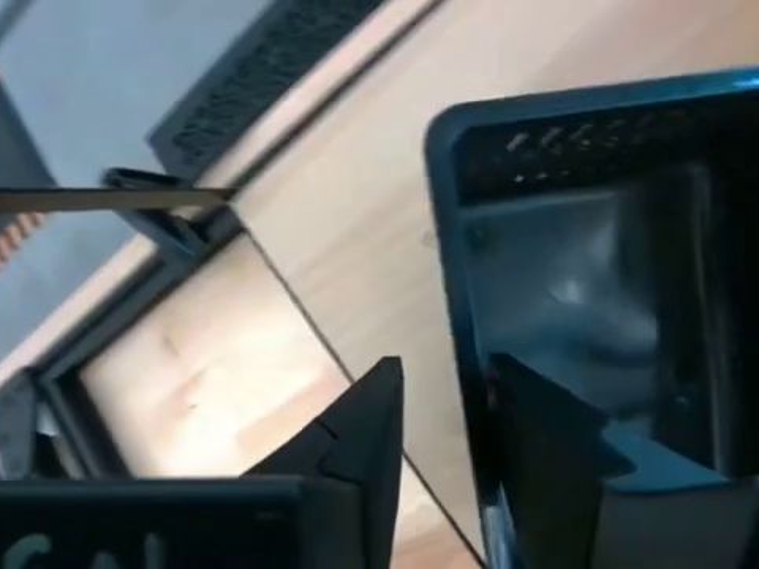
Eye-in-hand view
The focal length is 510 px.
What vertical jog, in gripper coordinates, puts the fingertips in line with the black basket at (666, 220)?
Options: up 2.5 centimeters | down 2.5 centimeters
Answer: up 2.5 centimeters
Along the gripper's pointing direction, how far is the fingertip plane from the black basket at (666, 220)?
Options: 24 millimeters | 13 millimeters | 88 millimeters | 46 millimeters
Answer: 46 millimeters
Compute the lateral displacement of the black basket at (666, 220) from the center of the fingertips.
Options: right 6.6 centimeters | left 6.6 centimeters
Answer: right 6.6 centimeters
